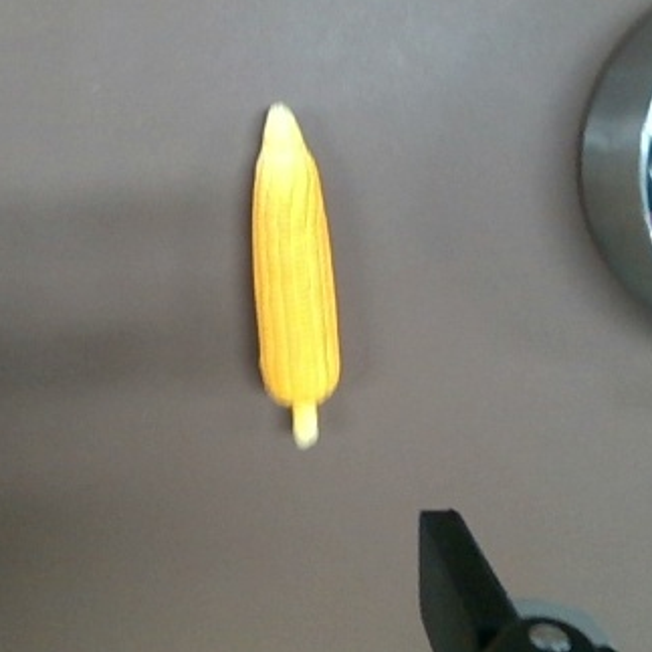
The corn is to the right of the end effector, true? yes
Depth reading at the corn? 0.456 m
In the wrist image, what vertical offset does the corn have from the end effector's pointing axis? up by 0.036 m
